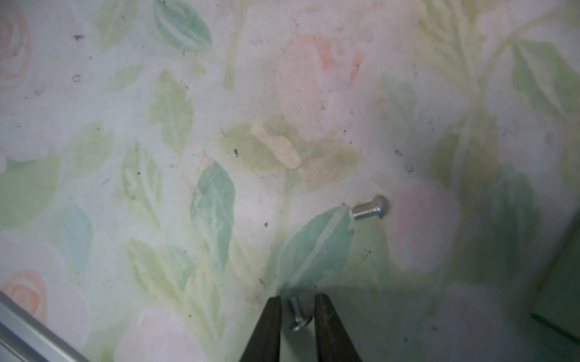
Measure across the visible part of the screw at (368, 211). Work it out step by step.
Physical size ≈ 1.7 cm
Opposite edges: (354, 219), (388, 202)
Apparent size = √((388 - 354)² + (219 - 202)²) = 38 px
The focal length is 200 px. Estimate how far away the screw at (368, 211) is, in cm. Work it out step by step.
Depth = focal length × physical size / apparent size = 200 × 1.7 / 38 = 8.9 cm
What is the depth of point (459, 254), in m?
0.09
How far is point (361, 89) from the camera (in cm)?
9.5
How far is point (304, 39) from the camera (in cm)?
9.7
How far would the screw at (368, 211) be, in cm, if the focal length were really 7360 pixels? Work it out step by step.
Depth = focal length × physical size / apparent size = 7360 × 1.7 / 38 = 329.3 cm
